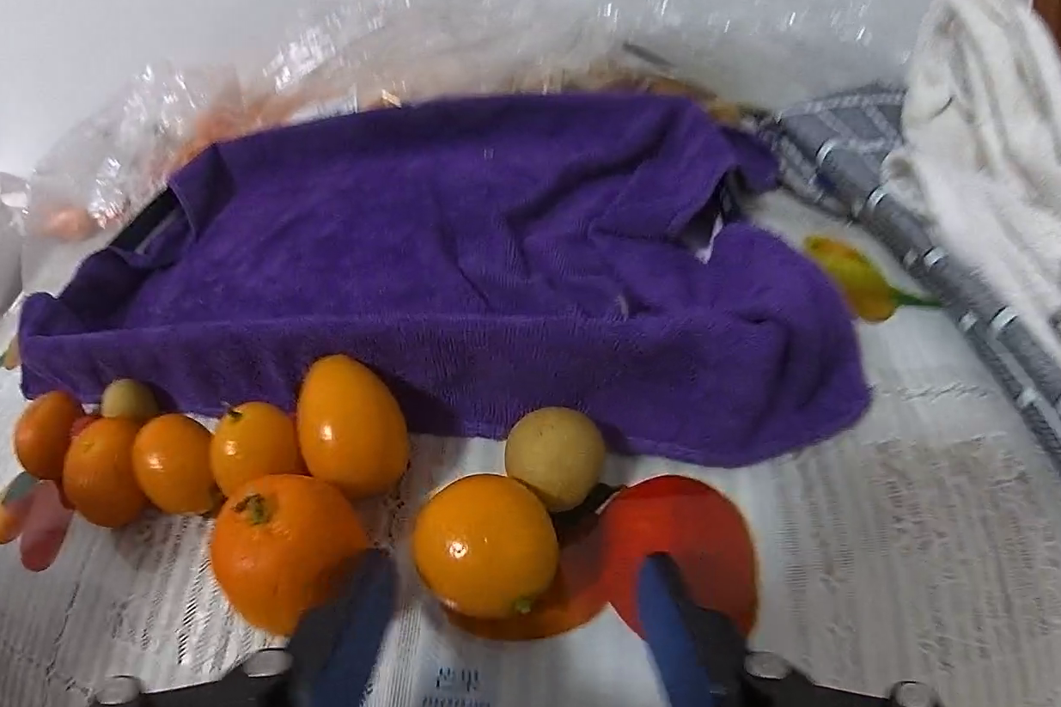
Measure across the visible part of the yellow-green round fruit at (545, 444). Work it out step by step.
True size ≈ 2.5 cm
Edges: (519, 421), (593, 485)
Size in the image = √((593 - 519)² + (485 - 421)²) = 98 px
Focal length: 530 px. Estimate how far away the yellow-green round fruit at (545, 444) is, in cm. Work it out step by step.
Distance from the camera = focal length · true size / size in the image = 530 · 2.5 / 98 = 13.5 cm
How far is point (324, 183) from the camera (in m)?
0.28
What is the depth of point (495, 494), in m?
0.12
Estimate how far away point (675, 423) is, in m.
0.14
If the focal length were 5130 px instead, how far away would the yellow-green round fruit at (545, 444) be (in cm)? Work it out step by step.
Distance from the camera = focal length · true size / size in the image = 5130 · 2.5 / 98 = 130.9 cm
